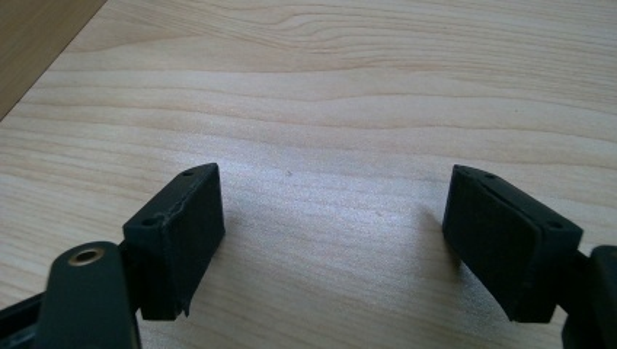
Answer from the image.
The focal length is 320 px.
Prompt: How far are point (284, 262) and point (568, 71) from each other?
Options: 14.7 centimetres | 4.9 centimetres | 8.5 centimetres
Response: 14.7 centimetres

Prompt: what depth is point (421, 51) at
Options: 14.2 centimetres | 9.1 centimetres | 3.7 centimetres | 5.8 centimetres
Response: 14.2 centimetres

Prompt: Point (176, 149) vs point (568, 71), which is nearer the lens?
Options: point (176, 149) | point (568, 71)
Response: point (176, 149)

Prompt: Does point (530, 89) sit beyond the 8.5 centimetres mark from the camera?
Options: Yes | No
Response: Yes

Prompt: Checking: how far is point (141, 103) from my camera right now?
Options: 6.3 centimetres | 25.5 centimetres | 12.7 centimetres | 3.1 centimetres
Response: 12.7 centimetres

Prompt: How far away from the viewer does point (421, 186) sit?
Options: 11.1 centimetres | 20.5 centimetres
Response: 11.1 centimetres

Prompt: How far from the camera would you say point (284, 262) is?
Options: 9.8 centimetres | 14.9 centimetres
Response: 9.8 centimetres

